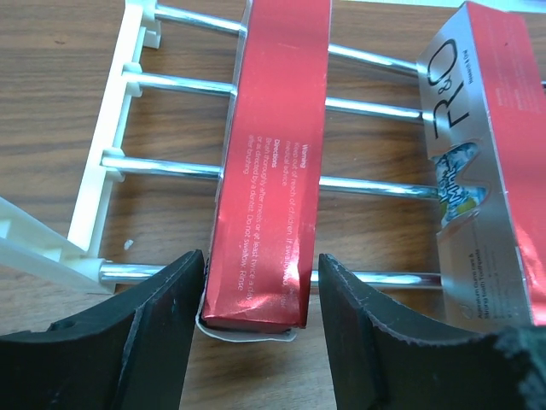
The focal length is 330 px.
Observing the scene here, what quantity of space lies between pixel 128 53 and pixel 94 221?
0.106 metres

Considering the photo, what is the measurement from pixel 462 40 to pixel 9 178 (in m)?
0.275

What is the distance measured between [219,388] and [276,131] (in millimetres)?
133

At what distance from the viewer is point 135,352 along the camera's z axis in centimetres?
7.8

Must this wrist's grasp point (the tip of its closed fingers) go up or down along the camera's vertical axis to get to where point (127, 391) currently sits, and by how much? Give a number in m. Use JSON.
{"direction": "down", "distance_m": 0.017}

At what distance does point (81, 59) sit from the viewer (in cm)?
22.6

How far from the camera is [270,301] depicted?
0.118 metres

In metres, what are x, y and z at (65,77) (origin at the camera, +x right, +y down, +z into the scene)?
(-0.142, -0.087, 0.219)

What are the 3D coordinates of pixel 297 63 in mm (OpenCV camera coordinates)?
(9, -66, 152)

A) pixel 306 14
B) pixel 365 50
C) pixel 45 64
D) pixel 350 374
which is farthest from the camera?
pixel 365 50

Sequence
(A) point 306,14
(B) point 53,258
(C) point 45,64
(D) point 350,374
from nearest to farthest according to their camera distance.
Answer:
(D) point 350,374 → (B) point 53,258 → (A) point 306,14 → (C) point 45,64

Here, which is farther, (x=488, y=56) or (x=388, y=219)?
(x=388, y=219)

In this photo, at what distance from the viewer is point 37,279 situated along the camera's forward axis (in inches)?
6.86

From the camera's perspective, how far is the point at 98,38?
0.234m

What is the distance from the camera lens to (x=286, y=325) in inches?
4.60

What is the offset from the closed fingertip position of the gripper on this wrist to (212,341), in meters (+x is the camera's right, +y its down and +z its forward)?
(-0.027, 0.048, 0.031)

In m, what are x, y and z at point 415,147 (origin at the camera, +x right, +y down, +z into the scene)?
(0.103, -0.045, 0.249)

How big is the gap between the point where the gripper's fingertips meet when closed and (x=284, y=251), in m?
0.027

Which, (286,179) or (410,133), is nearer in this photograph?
(286,179)

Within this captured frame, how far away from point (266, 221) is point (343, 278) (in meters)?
0.035

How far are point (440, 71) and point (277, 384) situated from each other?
0.689 feet

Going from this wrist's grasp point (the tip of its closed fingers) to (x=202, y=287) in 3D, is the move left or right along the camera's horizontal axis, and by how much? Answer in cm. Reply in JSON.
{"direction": "left", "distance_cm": 2.6}

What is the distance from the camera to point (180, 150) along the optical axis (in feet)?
0.706

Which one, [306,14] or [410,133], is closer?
[306,14]

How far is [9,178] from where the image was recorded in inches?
7.47

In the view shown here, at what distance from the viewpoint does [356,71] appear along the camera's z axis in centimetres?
26.3

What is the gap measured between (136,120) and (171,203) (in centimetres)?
6.4
